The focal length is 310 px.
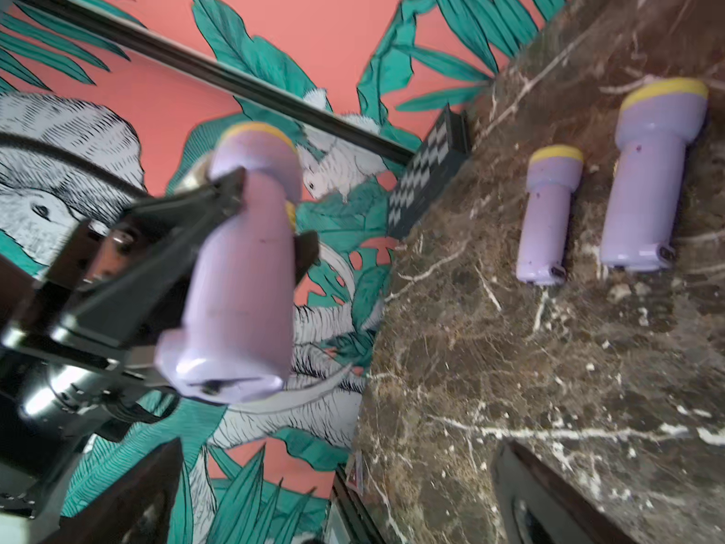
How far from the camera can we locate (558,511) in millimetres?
69

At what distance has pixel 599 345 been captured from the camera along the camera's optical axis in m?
0.27

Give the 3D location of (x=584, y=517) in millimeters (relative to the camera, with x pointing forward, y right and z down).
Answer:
(67, 45, 46)

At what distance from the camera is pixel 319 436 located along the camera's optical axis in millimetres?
691

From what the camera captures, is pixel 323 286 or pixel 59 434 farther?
pixel 323 286

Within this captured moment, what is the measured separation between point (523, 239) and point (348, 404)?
540mm

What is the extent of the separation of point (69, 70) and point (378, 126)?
682mm

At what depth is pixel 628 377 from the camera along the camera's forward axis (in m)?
0.24

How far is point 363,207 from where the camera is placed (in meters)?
0.80

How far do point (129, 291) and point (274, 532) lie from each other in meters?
0.74

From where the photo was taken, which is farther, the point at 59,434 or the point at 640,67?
the point at 640,67

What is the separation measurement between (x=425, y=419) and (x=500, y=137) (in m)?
0.40

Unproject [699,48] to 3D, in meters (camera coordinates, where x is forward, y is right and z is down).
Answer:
(0.269, 0.258, -0.161)

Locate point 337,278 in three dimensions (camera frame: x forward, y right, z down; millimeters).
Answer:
(749, -64, 16)

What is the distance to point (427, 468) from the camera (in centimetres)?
41.0

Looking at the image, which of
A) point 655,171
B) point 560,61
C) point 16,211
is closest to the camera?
point 655,171

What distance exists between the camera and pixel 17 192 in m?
0.56

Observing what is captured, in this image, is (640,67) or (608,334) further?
(640,67)

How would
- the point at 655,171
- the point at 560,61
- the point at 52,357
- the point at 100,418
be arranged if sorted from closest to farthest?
the point at 52,357, the point at 100,418, the point at 655,171, the point at 560,61

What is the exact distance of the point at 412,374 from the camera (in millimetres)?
515

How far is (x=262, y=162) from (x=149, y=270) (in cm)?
5.9

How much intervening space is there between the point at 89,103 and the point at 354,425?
0.88 m

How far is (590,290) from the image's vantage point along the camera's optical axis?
0.945 ft
